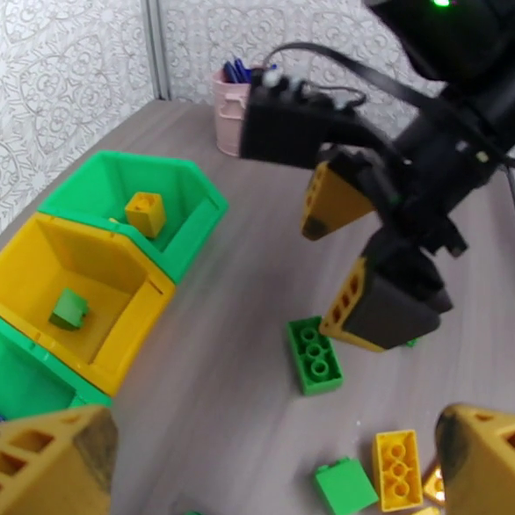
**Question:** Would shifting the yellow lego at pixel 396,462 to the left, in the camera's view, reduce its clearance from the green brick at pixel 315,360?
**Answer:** yes

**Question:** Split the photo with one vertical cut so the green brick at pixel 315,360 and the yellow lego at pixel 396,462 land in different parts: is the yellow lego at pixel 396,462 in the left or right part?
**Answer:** right

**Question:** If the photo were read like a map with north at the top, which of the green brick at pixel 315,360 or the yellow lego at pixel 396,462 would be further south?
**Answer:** the yellow lego

